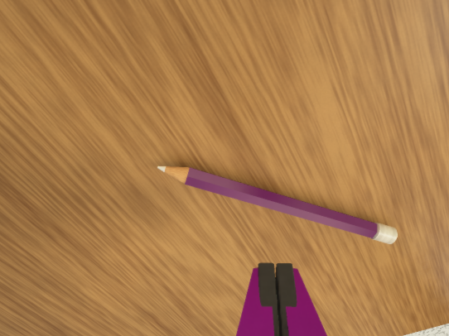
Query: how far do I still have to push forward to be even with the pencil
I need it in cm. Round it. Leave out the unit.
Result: 4
